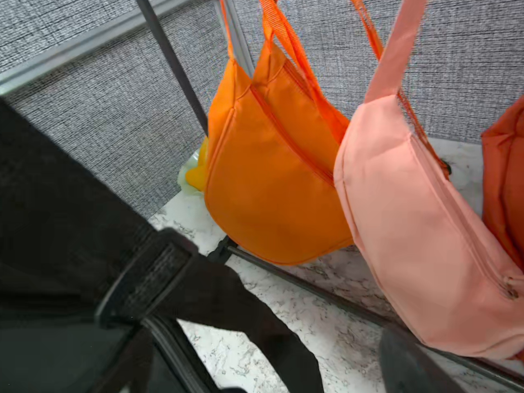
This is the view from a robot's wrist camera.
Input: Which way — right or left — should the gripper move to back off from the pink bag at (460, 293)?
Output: left
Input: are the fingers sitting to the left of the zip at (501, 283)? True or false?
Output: True.
